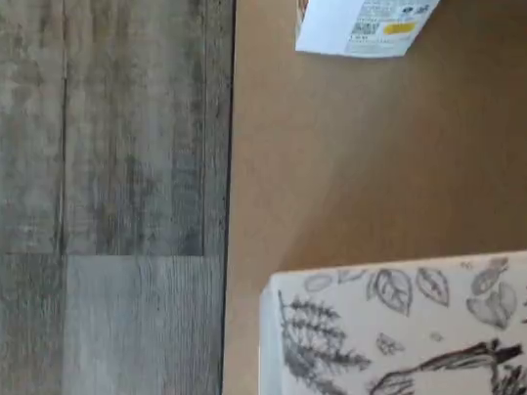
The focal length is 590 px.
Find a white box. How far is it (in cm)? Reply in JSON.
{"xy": [353, 28], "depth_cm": 27.6}
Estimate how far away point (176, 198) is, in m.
0.370
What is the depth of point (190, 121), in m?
0.376
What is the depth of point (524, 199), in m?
0.309
